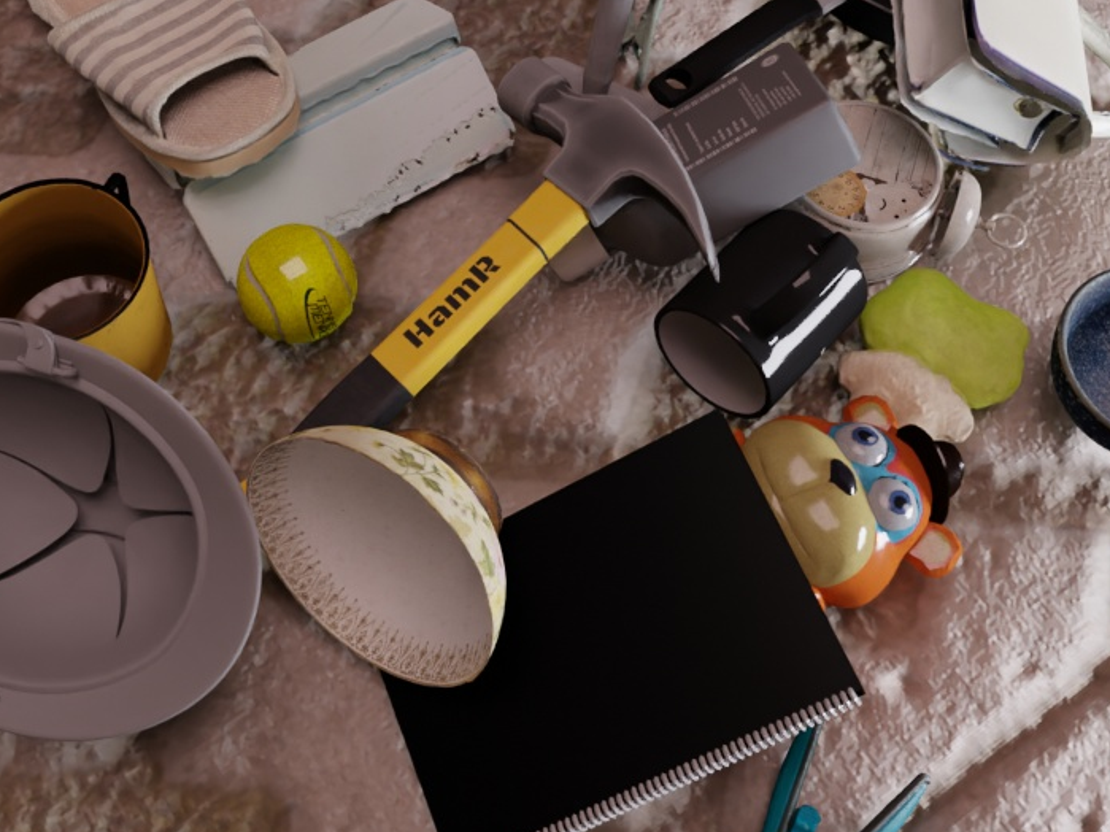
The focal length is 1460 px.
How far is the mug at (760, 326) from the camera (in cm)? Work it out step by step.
Edge pixels: (687, 388), (842, 233)
Real size ≈ 11.6 cm
Size in pixels = √((842 - 687)² + (388 - 233)²) = 219 px
Depth = focal length · real size / size in pixels = 1460 · 11.6 / 219 = 77.3 cm
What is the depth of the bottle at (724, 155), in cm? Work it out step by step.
Edge pixels: (571, 269), (832, 101)
Real size ≈ 17.3 cm
Size in pixels = √((832 - 571)² + (269 - 101)²) = 310 px
Depth = focal length · real size / size in pixels = 1460 · 17.3 / 310 = 81.5 cm
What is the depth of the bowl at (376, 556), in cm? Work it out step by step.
Edge pixels: (383, 430), (383, 672)
Real size ≈ 11.4 cm
Size in pixels = 672 - 430 = 242 px
Depth = focal length · real size / size in pixels = 1460 · 11.4 / 242 = 68.8 cm
